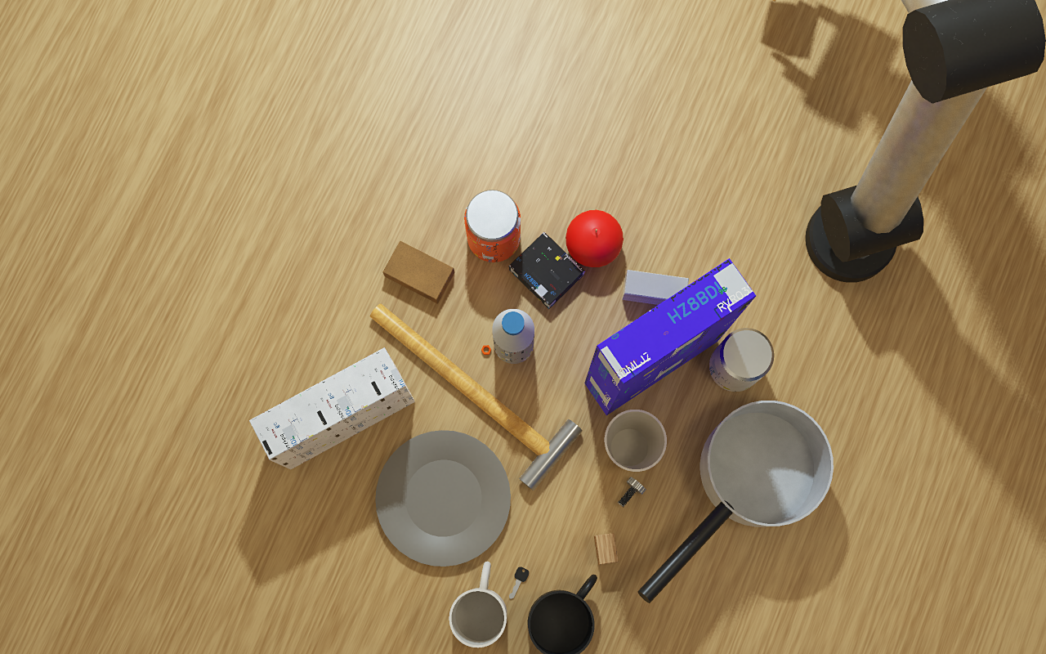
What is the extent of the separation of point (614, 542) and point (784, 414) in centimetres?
30.0

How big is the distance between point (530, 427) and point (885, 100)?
72.9cm

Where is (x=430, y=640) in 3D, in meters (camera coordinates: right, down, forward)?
(-0.129, 0.435, 1.766)

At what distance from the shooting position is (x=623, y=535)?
1.793 m

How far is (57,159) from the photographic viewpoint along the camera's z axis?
1898mm

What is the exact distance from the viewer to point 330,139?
1.904 metres

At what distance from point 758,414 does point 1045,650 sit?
507 mm

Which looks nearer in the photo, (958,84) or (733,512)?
(958,84)

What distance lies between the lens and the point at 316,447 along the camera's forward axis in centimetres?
175.4

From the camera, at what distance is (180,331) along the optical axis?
6.064ft

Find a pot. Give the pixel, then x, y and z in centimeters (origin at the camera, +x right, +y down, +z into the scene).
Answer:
(756, 476), at (33.1, 21.2, 180.5)

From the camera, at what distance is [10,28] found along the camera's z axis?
193.7cm

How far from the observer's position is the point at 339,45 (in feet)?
6.340

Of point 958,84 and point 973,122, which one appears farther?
point 973,122

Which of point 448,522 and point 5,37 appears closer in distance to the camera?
point 448,522

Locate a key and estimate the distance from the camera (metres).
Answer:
(519, 580), 1.779 metres

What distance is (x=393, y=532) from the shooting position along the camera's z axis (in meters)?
1.781

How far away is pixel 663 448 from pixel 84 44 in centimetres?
106.3

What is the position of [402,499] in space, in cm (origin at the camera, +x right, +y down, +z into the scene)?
(-17.0, 24.4, 179.7)
